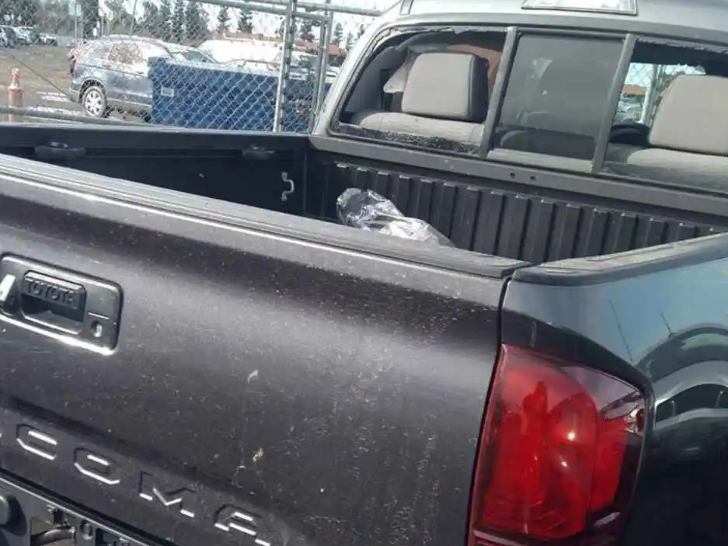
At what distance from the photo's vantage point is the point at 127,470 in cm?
215

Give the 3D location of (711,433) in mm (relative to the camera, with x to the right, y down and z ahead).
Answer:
(667, 312, 1981)

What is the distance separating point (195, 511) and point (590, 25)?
2.54m

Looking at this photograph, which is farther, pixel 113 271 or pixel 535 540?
pixel 113 271

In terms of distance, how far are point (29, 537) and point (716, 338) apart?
1639mm

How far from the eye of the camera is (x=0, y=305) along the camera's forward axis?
2.29m

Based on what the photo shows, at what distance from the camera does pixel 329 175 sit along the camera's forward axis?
442 cm

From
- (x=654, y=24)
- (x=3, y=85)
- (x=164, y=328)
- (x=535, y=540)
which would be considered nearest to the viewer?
(x=535, y=540)

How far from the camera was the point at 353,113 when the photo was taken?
14.6 ft

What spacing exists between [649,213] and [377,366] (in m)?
2.14

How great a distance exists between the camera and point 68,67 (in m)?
15.5

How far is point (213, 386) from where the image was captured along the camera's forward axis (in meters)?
1.97

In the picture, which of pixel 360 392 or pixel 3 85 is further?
pixel 3 85

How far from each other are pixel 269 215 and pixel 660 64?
232 cm

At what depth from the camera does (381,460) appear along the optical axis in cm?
178

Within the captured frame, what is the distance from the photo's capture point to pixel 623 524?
173cm

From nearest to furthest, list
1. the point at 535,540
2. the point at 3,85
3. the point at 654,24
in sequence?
the point at 535,540 → the point at 654,24 → the point at 3,85

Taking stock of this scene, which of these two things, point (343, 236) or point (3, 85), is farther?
point (3, 85)

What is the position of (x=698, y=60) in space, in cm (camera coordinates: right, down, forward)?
(116, -73, 369)

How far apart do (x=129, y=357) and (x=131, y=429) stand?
0.15 metres

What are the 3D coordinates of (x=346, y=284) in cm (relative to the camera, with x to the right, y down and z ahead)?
(-3, 2, 182)

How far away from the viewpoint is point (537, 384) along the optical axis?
1.66 metres

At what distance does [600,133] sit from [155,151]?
161cm
